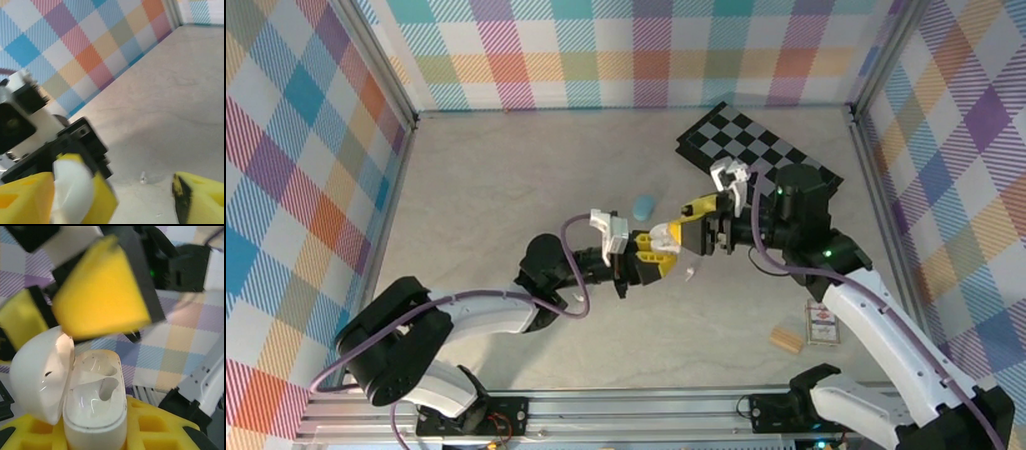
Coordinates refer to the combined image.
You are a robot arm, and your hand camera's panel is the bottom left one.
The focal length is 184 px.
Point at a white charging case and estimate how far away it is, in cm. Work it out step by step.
Location: (95, 408)
Edges: (25, 344), (126, 428)
Size in the image = sqrt((126 - 25)^2 + (428 - 344)^2) = 131 px
Real size ≈ 4.2 cm
Depth = focal length * real size / size in the image = 184 * 4.2 / 131 = 5.9 cm
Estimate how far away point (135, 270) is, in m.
0.075
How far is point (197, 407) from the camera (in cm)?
31.9
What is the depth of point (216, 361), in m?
0.338
